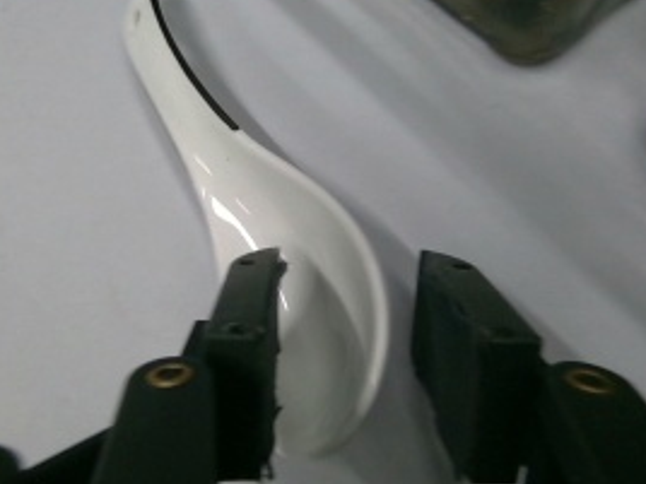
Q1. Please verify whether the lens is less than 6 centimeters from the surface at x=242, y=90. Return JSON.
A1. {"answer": false}

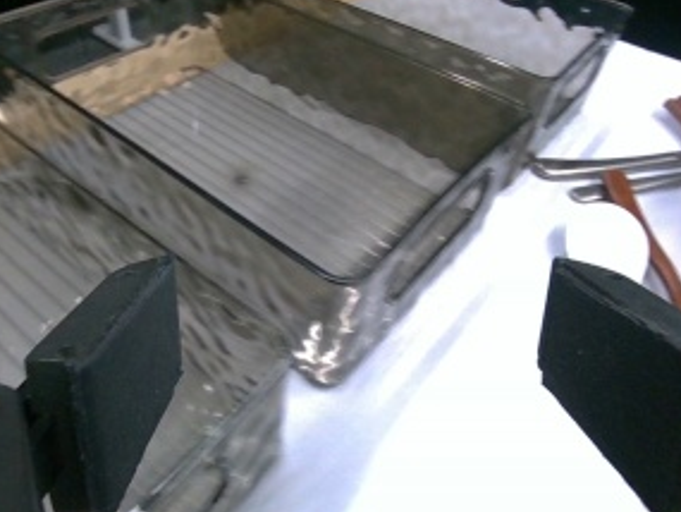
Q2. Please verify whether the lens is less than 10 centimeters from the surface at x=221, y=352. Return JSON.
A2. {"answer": false}

